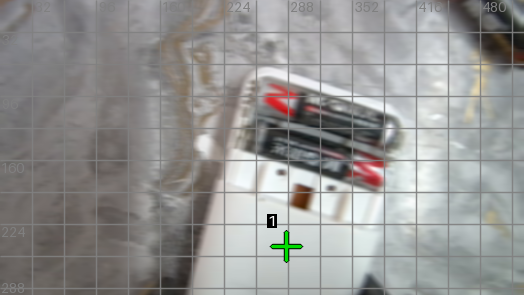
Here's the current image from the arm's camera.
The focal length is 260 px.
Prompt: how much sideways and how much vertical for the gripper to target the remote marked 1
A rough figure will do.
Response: right by 1 cm; up by 3 cm

